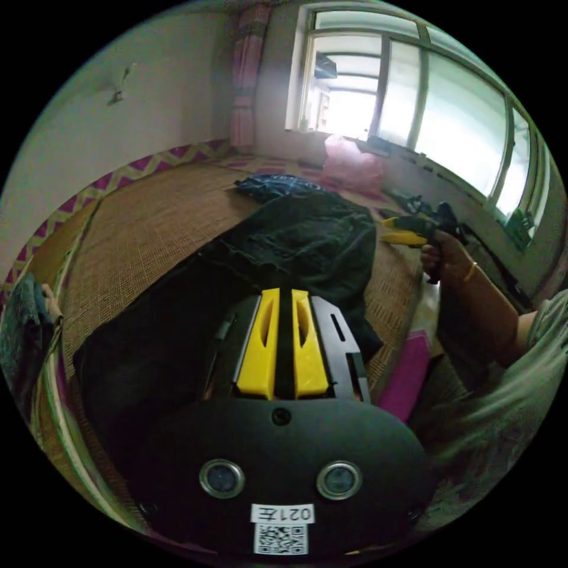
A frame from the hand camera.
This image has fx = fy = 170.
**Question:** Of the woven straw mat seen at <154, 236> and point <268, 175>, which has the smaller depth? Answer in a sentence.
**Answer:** Depth-wise, of the woven straw mat seen at <154, 236> and point <268, 175>, the nearer is the woven straw mat seen at <154, 236>.

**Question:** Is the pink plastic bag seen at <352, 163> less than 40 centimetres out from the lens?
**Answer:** no

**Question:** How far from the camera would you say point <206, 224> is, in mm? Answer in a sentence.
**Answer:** From where the picture was taken, point <206, 224> is about 522 millimetres away.

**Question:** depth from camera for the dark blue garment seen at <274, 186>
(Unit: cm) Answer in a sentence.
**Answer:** Along the camera's viewing axis, the dark blue garment seen at <274, 186> is 64.8 centimetres out.

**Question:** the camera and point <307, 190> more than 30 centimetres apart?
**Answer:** yes

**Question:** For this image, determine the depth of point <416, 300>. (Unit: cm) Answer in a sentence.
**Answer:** In camera coordinates, point <416, 300> has a depth of 41.3 centimetres.

